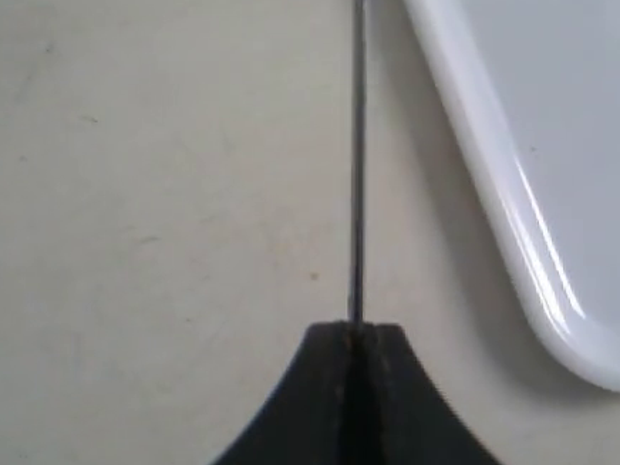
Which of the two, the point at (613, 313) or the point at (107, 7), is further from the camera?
point at (107, 7)
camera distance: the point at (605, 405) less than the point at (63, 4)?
Yes.
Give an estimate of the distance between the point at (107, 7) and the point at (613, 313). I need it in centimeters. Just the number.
19.5
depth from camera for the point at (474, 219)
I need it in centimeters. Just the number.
22.1
